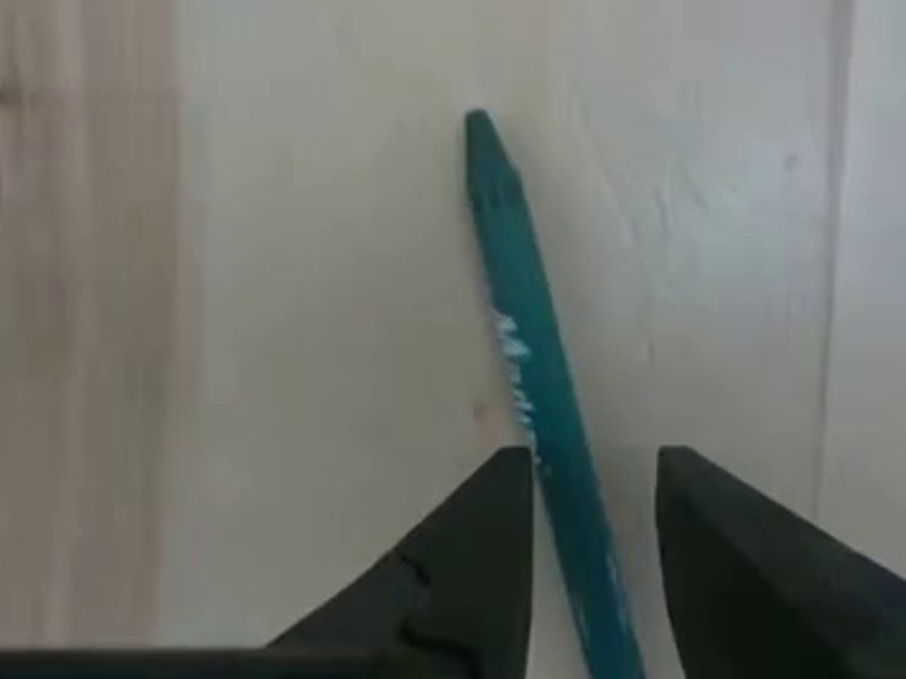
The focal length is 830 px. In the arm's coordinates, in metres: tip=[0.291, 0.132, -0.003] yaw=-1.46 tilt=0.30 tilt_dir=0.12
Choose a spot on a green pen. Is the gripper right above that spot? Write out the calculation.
Green pen: pixel (530, 359)
Where the gripper would land: (592, 471)
Error right in the picture ≈ -0.009 m
Error up in the picture ≈ 0.016 m
Picture right, in the arm's axes = (cos(yaw), sin(yaw)) = (cos(-1.46), sin(-1.46)) = (0.111, -0.994)
Picture up, in the arm's axes = (-sin(yaw), cos(yaw)) = (0.994, 0.111)
Move = error right × picture right + error up × picture up = -0.009 × (0.111, -0.994) + 0.016 × (0.994, 0.111) = (0.015, 0.011) m
New position = tip + move = (0.291, 0.132) + (0.015, 0.011) = (0.306, 0.143) m
Length of the move = √(0.015² + 0.011²) = 0.019 m
Lined up (within 0.02 m)? 0.019 < 0.02, so yes
